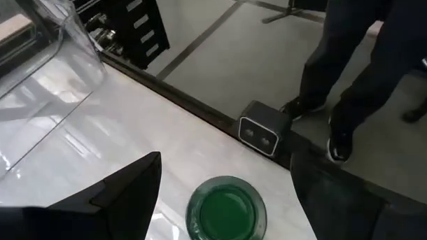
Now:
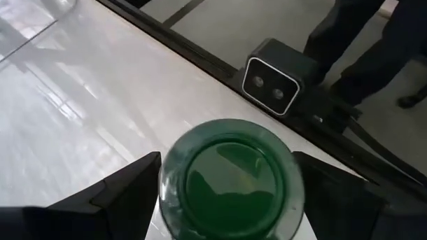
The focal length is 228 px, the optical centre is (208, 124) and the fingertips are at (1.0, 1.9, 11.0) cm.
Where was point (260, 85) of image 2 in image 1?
[251, 135]
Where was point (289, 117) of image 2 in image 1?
[277, 156]
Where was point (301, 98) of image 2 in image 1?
[283, 143]
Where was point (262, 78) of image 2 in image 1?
[252, 130]
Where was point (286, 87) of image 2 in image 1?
[270, 137]
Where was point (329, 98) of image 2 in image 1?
[306, 140]
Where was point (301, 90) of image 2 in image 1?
[280, 139]
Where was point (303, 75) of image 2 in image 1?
[280, 129]
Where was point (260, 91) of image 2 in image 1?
[252, 138]
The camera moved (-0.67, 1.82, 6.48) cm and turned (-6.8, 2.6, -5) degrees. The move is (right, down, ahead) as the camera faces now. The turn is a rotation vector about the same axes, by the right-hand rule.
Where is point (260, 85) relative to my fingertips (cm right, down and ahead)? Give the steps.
Same point in image 1: (251, 135)
Lens distortion: small
Corrected for the turn = (251, 135) rotated by (6.8, -2.6, 5) degrees = (240, 111)
Shift in y = 111 - 85 = 26 px
Pixels from centre = 111 - 124 = -13 px
Depth = (focal length * move down - pixels from centre * move ahead) / shift = (228 * 1.82 - (-13) * 6.48) / 26 = (414.96 - (-84.24)) / 26 = 499.2 / 26 = 19.2 cm
Right of the camera = (x - centre x) * depth / focal length = (260 - 208) * 19.2 / 228 = 4.4 cm
Down from the camera = (y - centre y) * depth / focal length = (85 - 124) * 19.2 / 228 = -3.3 cm
From the fingertips = (right, down, depth) - fingertips = (4.4, -3.3, 19.2) - (1.0, 1.9, 11.0) = (3.4, -5.2, 8.2) cm
Is that point where the fingertips would close? no
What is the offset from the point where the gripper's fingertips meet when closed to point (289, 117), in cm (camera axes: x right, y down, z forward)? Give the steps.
Same point in image 1: (277, 156)
Lens distortion: small
Corrected for the turn = (277, 156) rotated by (6.8, -2.6, 5) degrees = (263, 134)
Shift in x = 263 - 289 = -26 px
Pixels from centre = 263 - 208 = 55 px
Depth = (focal length * move right - pixels from centre * move ahead) / shift = (228 * (-0.67) - 55 * 6.48) / (-26) = (-152.76 - 356.4) / (-26) = -509.16 / (-26) = 19.6 cm
Right of the camera = (x - centre x) * depth / focal length = (289 - 208) * 19.6 / 228 = 7.0 cm
Down from the camera = (y - centre y) * depth / focal length = (117 - 124) * 19.6 / 228 = -0.6 cm
From the fingertips = (right, down, depth) - fingertips = (7.0, -0.6, 19.6) - (1.0, 1.9, 11.0) = (6.0, -2.5, 8.6) cm
Is that point where the fingertips would close? no
